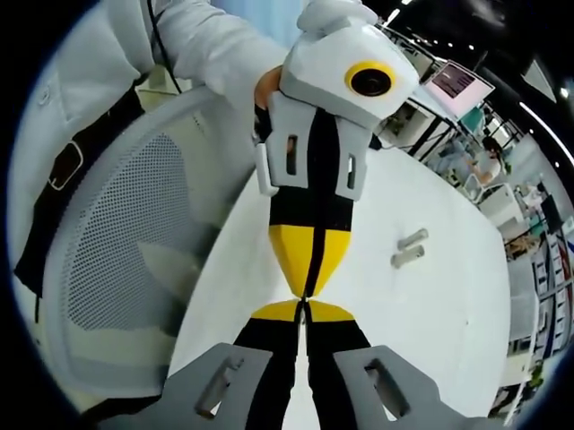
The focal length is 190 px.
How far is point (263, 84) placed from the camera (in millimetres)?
114

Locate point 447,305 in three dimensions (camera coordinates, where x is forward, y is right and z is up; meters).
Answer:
(0.287, 0.336, -0.193)

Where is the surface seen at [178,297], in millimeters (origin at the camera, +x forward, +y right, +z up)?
(241, -190, -128)

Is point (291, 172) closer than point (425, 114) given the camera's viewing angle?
Yes

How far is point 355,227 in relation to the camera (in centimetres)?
31.6

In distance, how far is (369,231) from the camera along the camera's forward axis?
319 mm

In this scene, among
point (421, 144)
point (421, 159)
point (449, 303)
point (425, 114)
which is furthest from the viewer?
point (421, 159)

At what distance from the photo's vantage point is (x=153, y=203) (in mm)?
185

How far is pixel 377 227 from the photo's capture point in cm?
33.0

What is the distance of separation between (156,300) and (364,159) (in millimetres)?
300

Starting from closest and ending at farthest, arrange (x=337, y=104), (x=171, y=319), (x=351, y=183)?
(x=337, y=104), (x=351, y=183), (x=171, y=319)

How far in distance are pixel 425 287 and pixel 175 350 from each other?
433 millimetres

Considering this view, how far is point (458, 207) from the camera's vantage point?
476 mm

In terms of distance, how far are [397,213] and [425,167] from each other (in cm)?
30.3

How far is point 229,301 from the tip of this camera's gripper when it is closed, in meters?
0.133

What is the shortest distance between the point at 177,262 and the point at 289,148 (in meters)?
0.247

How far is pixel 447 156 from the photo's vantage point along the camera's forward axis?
4.733 ft

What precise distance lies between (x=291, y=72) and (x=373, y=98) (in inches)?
2.02

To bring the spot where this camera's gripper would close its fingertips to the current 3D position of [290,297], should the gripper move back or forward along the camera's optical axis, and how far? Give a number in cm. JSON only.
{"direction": "forward", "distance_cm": 11.0}

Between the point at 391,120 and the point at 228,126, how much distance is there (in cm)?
235.9

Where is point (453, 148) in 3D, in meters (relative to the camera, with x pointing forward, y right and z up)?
(1.413, 1.682, 0.754)

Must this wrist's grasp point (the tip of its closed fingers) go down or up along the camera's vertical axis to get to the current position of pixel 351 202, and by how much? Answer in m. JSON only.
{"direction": "up", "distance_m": 0.073}

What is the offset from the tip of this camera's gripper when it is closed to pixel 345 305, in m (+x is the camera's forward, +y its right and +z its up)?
(0.122, 0.067, -0.064)

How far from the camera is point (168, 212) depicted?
0.696ft

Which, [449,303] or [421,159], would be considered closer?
[449,303]

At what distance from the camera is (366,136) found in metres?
0.129

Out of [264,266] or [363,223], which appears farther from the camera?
[363,223]
